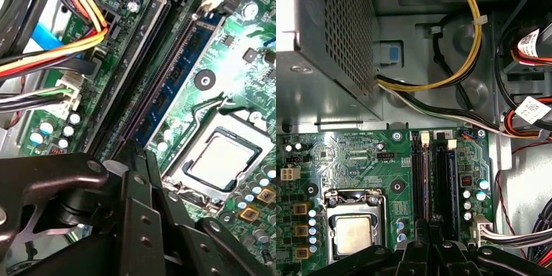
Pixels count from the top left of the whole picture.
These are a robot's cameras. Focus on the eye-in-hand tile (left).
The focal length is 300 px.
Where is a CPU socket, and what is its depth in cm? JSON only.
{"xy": [223, 160], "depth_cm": 19.0}
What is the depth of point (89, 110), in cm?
17.3
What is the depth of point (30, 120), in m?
0.18
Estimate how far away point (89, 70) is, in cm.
14.0
